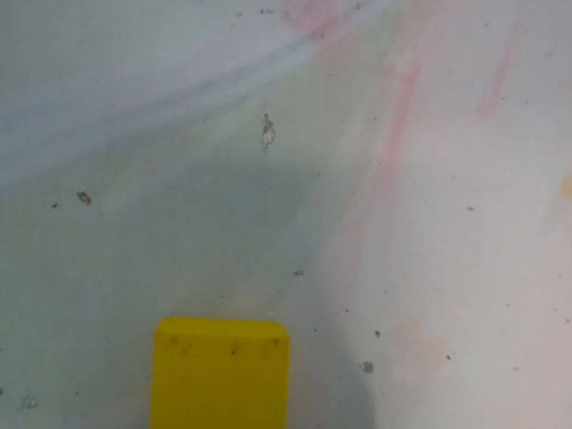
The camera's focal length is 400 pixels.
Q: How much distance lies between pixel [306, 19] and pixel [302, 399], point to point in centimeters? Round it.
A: 9 cm
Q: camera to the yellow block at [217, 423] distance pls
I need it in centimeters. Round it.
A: 8 cm
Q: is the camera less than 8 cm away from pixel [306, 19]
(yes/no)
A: no
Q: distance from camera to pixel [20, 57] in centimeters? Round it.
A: 9 cm
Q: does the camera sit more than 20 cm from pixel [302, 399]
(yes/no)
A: no
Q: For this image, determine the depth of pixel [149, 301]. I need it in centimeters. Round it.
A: 9 cm
